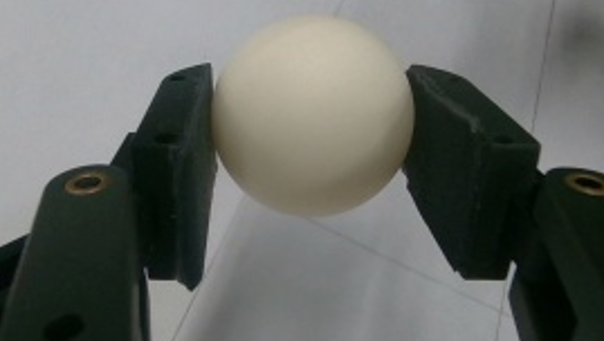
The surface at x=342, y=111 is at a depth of 7.5 cm.
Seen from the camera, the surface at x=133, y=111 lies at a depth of 16.6 cm.
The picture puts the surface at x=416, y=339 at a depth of 15.4 cm.
